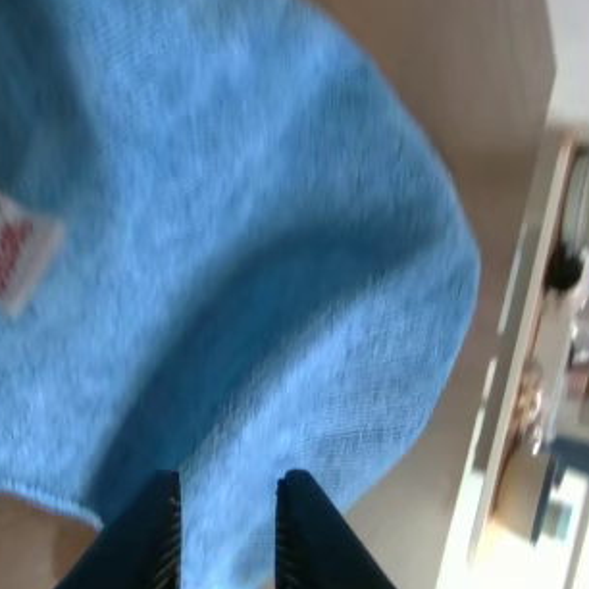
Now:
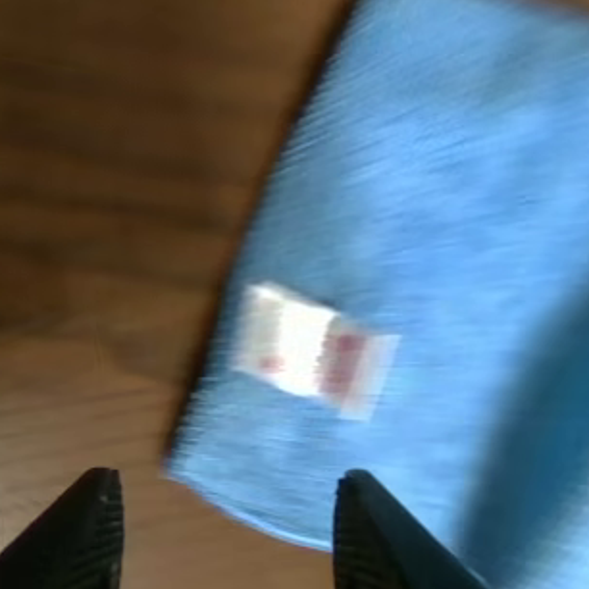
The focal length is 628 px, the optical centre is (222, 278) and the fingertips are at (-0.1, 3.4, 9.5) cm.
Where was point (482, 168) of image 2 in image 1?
[192, 90]
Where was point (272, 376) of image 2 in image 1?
out of view
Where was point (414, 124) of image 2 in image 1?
[145, 14]
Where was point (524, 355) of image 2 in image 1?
[181, 294]
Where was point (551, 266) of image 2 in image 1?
[222, 212]
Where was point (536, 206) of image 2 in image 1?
[224, 147]
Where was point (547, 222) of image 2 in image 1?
[229, 166]
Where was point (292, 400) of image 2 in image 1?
out of view
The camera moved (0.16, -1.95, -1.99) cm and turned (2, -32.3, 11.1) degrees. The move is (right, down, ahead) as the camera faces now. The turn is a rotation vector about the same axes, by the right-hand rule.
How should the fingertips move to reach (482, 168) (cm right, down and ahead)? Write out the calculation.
Match in image 1: (192, 90)
Lens distortion: small
With the camera's turn undone = (192, 90) rotated by (-2, 32.3, -11.1) degrees = (532, 64)
Parallax in y = 64 - 168 = -104 px
Pixels from centre = 64 - 278 = -214 px
Depth = (focal length * move down - pixels from centre * move ahead) / parallax = (628 * (-1.95) - (-214) * (-1.99)) / (-104) = (-1224.6 - 425.86) / (-104) = -1650.46 / (-104) = 15.9 cm
Right of the camera = (x - centre x) * depth / focal length = (482 - 222) * 15.9 / 628 = 6.6 cm
Down from the camera = (y - centre y) * depth / focal length = (168 - 278) * 15.9 / 628 = -2.8 cm
Offset = (right, down, depth) - fingertips = (6.6, -2.8, 15.9) - (-0.1, 3.4, 9.5) = (6.7, -6.2, 6.4) cm
Between the fingers? no
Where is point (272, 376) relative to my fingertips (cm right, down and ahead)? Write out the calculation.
Match in image 1: out of view, so can't triangulate
Depth by eye ~ 15.2 cm
Right of the camera = (x - centre x) * depth / focal length = (272 - 222) * 15.2 / 628 = 1.2 cm
Down from the camera = (y - centre y) * depth / focal length = (376 - 278) * 15.2 / 628 = 2.4 cm
Offset = (right, down, depth) - fingertips = (1.2, 2.4, 15.2) - (-0.1, 3.4, 9.5) = (1.3, -1.0, 5.7) cm
Between the fingers? no
